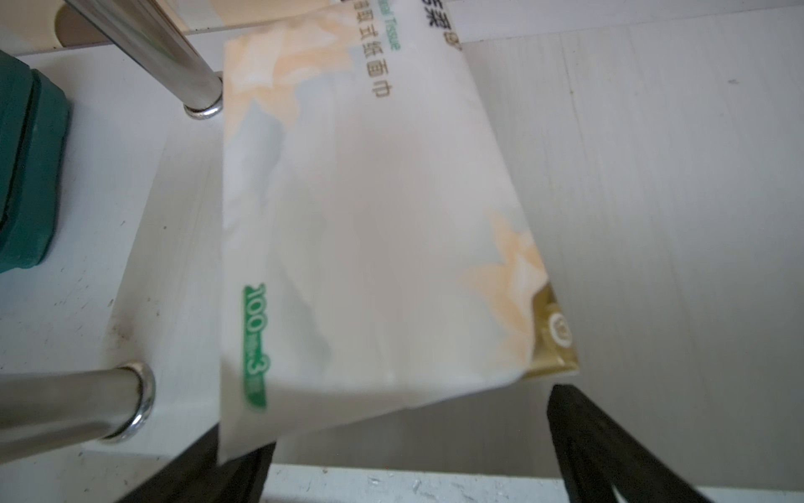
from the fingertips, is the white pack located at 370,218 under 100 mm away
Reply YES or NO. YES
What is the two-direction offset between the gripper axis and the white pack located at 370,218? 11 mm left; 59 mm up
